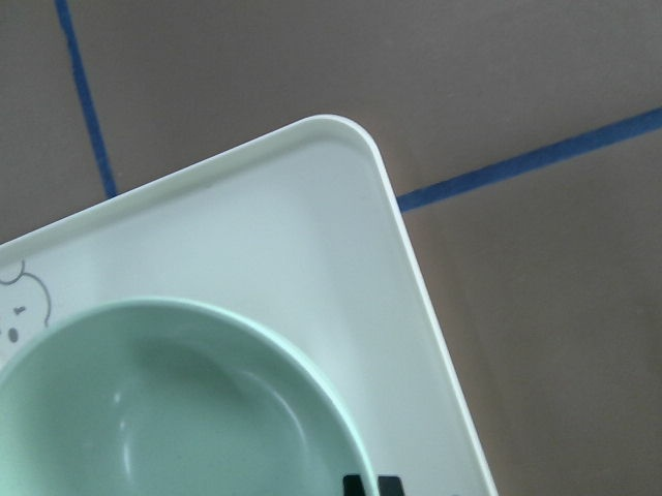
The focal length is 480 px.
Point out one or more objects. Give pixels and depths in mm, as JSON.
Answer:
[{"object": "held bowl", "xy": [154, 413], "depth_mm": 212}]

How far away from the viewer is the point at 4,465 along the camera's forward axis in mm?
192

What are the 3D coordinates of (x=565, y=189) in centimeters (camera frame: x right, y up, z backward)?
(11.9, 2.9, -24.4)

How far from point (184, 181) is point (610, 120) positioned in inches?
9.53

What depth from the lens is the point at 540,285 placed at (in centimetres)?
24.6

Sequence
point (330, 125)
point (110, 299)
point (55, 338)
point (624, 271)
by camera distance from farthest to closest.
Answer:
1. point (110, 299)
2. point (330, 125)
3. point (624, 271)
4. point (55, 338)

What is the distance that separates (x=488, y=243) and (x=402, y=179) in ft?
0.190

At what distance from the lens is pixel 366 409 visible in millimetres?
268

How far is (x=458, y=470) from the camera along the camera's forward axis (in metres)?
0.254

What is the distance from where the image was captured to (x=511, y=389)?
0.249 metres

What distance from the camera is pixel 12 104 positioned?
0.348 metres

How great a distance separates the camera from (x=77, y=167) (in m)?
0.330

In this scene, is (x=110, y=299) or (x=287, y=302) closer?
(x=287, y=302)

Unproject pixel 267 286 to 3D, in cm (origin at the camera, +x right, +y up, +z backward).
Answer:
(-3.9, -2.4, -28.6)

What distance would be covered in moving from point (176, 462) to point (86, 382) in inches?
2.05

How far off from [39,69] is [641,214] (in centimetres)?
39.3

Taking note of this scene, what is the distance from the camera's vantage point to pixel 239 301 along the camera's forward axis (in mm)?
291

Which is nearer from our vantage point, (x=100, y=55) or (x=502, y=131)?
(x=502, y=131)
